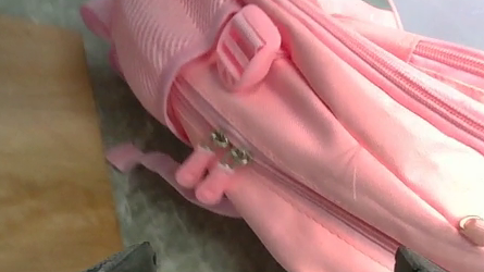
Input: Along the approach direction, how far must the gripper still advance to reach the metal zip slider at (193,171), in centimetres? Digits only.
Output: 10.0
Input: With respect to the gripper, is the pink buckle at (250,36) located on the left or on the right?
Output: left
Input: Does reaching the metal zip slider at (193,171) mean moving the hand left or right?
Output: left
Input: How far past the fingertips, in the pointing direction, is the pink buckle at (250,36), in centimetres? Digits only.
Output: 12.7
